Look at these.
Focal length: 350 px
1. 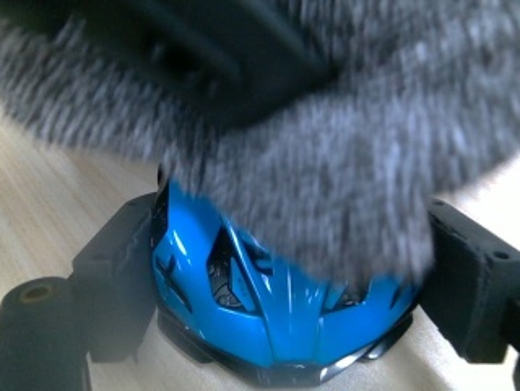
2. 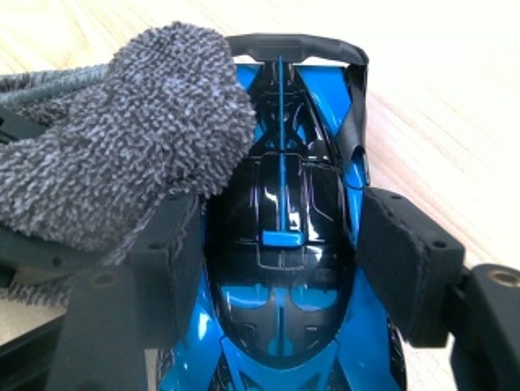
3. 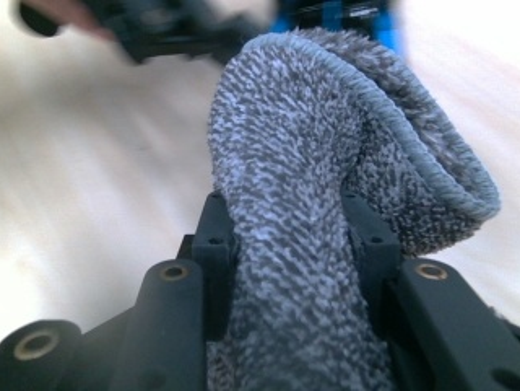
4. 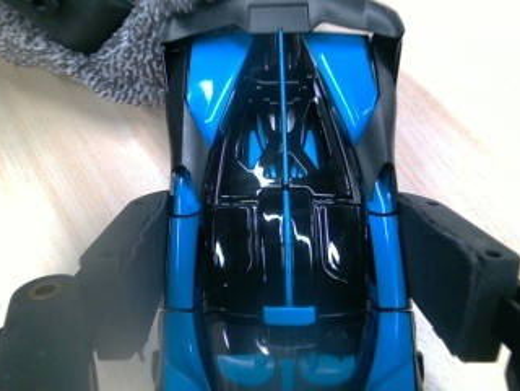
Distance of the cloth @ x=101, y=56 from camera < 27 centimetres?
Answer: Yes
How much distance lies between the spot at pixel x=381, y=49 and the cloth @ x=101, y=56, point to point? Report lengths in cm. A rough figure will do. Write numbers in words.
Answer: Nine centimetres
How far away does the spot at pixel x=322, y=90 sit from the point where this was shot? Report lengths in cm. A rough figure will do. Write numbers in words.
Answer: Nine centimetres
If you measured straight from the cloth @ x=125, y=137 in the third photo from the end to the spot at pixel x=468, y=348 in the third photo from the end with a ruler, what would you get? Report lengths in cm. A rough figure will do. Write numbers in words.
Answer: Nine centimetres
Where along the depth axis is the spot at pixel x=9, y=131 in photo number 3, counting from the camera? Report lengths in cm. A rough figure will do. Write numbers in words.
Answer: Twenty-one centimetres
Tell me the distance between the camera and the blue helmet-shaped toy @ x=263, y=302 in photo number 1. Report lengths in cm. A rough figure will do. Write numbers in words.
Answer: Seven centimetres
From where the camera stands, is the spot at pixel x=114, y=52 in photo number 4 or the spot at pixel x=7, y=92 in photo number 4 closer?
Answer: The spot at pixel x=114, y=52 in photo number 4
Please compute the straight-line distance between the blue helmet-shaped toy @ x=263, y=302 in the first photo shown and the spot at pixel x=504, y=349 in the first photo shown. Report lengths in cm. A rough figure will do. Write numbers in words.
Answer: Five centimetres
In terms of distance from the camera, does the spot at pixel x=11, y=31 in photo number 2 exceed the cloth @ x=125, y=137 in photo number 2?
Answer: Yes
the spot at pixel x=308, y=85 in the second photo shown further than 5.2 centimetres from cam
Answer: Yes
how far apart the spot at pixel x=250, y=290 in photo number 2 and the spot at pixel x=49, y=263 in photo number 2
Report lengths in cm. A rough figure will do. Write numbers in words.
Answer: Five centimetres
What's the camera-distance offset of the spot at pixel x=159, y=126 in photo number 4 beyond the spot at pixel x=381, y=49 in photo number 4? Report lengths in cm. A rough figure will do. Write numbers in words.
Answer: Five centimetres
